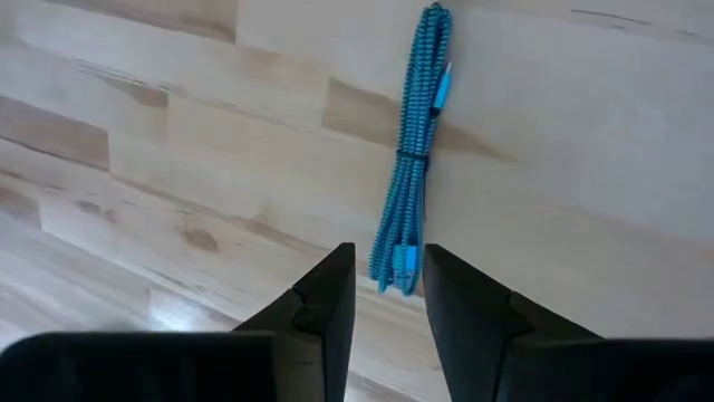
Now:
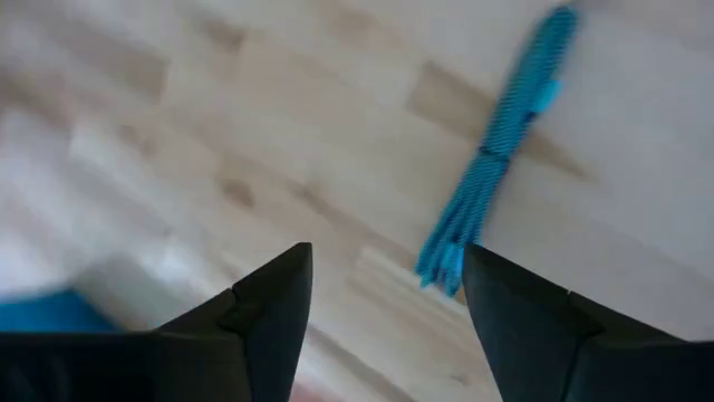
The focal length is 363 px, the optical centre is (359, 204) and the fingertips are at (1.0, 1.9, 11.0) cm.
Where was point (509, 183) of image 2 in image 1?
[434, 177]
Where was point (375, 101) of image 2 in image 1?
[295, 127]
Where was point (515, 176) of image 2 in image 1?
[438, 170]
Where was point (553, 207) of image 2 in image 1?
[479, 190]
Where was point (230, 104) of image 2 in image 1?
[172, 160]
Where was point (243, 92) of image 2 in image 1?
[180, 146]
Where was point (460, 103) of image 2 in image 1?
[369, 112]
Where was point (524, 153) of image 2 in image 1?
[439, 146]
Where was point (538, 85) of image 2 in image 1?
[434, 82]
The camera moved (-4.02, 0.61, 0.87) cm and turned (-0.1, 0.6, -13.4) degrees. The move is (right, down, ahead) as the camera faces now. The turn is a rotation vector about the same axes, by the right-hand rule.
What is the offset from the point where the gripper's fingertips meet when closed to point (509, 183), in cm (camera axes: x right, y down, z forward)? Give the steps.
In image 1: (434, 177)
Lens distortion: small
Corrected for the turn = (434, 177) rotated by (0.1, -0.6, 13.4) degrees = (434, 194)
Parallax in x = 434 - 509 = -75 px
Pixels from centre = 434 - 359 = 75 px
Depth = (focal length · move right - pixels from centre · move ahead) / parallax = (363 · (-4.02) - 75 · 0.87) / (-75) = (-1459.26 - 65.25) / (-75) = -1524.51 / (-75) = 20.3 cm
Right of the camera = (x - centre x) · depth / focal length = (509 - 359) · 20.3 / 363 = 8.4 cm
Down from the camera = (y - centre y) · depth / focal length = (183 - 204) · 20.3 / 363 = -1.2 cm
From the fingertips = (right, down, depth) - fingertips = (8.4, -1.2, 20.3) - (1.0, 1.9, 11.0) = (7.4, -3.1, 9.3) cm
Is that point where the fingertips would close? no
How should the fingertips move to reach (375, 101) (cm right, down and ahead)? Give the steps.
In image 1: (295, 127)
Lens distortion: small
Corrected for the turn = (295, 127) rotated by (0.1, -0.6, 13.4) degrees = (311, 113)
Parallax in x = 311 - 375 = -64 px
Pixels from centre = 311 - 359 = -48 px
Depth = (focal length · move right - pixels from centre · move ahead) / parallax = (363 · (-4.02) - (-48) · 0.87) / (-64) = (-1459.26 - (-41.76)) / (-64) = -1417.5 / (-64) = 22.1 cm
Right of the camera = (x - centre x) · depth / focal length = (375 - 359) · 22.1 / 363 = 1.0 cm
Down from the camera = (y - centre y) · depth / focal length = (101 - 204) · 22.1 / 363 = -6.3 cm
From the fingertips = (right, down, depth) - fingertips = (1.0, -6.3, 22.1) - (1.0, 1.9, 11.0) = (0.0, -8.2, 11.1) cm
Is that point where the fingertips would close? no
